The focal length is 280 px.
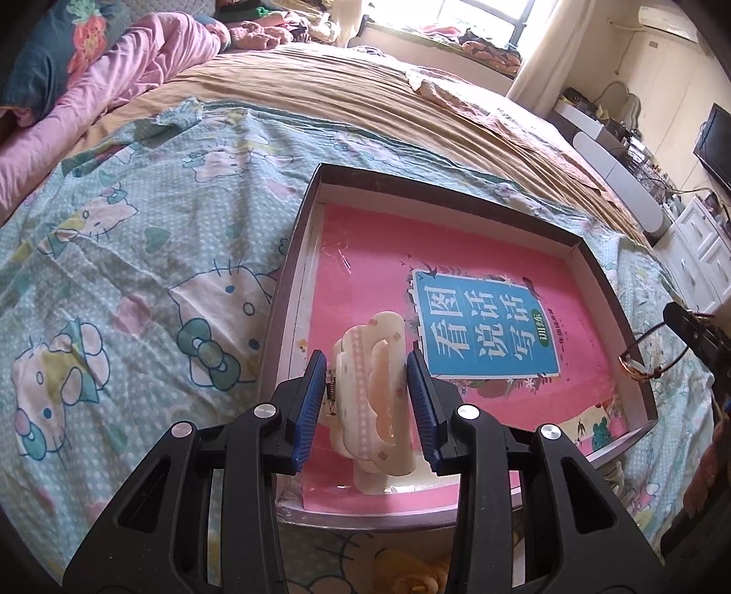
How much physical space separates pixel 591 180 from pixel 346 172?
0.872 meters

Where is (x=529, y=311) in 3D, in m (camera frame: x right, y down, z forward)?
(0.134, 0.016, 0.203)

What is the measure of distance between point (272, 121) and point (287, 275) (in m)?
0.312

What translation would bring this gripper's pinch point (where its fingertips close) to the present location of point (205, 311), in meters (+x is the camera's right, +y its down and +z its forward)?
(-0.091, -0.024, 0.012)

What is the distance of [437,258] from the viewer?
217mm

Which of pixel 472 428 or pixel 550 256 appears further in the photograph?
pixel 550 256

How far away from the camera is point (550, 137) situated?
2.744ft

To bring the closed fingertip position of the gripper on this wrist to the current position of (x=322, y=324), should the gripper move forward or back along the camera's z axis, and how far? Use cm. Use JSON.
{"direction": "forward", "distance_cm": 3.0}

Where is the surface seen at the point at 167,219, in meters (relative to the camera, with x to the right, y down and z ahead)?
(-0.163, -0.060, 0.186)

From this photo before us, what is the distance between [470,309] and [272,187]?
19.0 cm

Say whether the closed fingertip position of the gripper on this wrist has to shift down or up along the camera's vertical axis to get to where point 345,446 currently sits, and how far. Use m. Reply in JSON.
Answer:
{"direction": "down", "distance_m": 0.025}

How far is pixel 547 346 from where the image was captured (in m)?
0.187

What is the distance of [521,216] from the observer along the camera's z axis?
24.0 centimetres

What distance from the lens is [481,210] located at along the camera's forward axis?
237mm

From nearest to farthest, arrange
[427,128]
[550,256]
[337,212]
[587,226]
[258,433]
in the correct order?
[258,433]
[337,212]
[550,256]
[587,226]
[427,128]

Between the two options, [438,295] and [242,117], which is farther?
[242,117]

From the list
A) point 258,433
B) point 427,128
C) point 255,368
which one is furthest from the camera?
point 427,128

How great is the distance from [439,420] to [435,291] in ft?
0.435

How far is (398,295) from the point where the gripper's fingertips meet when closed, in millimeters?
67

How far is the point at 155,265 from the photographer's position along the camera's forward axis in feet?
0.522

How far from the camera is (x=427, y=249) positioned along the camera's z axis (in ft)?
0.722

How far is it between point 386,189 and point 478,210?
8.8 cm

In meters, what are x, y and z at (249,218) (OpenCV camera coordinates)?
(-0.086, -0.055, 0.192)

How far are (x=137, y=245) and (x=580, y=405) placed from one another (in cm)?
37.0

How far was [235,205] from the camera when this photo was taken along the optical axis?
0.667 feet

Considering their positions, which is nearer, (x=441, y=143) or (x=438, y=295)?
(x=438, y=295)

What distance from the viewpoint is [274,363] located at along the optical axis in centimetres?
11.4
